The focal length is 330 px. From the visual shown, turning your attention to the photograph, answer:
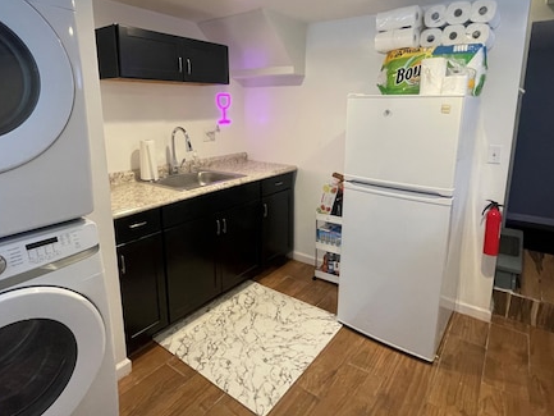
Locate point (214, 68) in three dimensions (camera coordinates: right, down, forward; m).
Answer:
(-0.48, -1.08, 2.42)

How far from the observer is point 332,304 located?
8.54 ft

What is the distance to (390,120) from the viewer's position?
182 centimetres

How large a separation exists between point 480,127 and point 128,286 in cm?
234

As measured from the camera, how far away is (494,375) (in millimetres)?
1970

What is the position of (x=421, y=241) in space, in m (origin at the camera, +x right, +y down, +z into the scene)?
(0.81, 0.17, 1.90)

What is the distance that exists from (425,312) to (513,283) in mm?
913

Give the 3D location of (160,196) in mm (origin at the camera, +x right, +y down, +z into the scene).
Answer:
(-714, -86, 2026)

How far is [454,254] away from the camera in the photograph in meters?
2.14

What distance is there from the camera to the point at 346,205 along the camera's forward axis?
6.97ft

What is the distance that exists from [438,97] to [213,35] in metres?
1.93

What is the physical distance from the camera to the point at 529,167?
4040mm

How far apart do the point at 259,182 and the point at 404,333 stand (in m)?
1.43

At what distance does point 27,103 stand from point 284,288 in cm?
221

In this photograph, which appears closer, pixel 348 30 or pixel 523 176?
pixel 348 30

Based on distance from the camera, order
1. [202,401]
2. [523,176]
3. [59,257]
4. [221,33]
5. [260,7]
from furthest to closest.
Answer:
[523,176] > [221,33] > [260,7] > [202,401] > [59,257]

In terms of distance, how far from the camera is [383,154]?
1.90 metres

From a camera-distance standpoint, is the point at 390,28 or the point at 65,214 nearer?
the point at 65,214

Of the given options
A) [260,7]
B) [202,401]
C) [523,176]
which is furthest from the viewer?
[523,176]

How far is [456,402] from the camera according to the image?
1.82 m

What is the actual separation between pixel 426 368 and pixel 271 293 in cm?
116

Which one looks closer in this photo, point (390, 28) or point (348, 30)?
point (390, 28)

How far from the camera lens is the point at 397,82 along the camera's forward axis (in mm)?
1981
